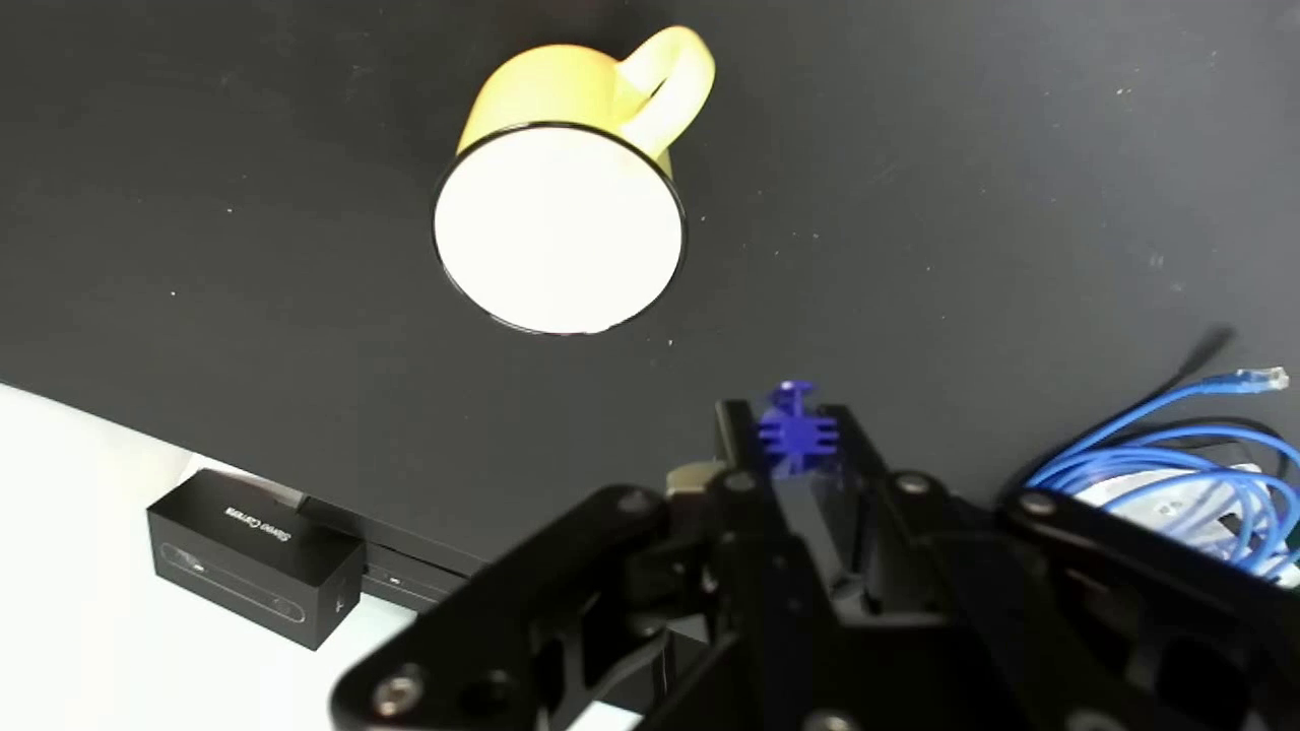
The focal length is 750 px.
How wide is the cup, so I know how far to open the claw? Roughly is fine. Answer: 8 centimetres wide.
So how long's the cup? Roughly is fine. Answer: close to 11 centimetres
